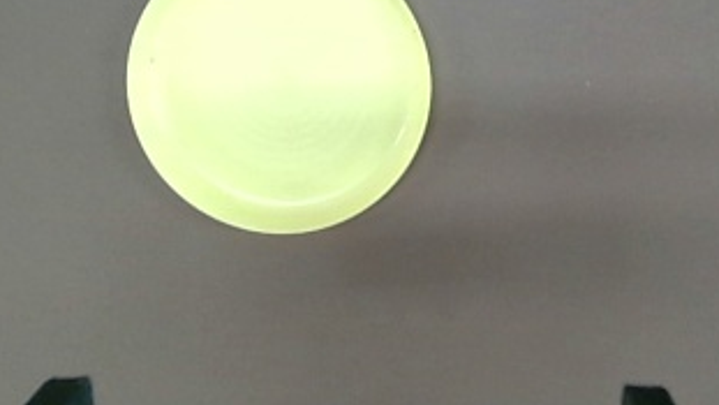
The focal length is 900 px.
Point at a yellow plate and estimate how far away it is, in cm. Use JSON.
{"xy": [276, 68], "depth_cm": 56.0}
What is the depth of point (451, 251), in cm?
57.7
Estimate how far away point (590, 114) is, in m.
0.56
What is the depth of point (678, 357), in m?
0.58
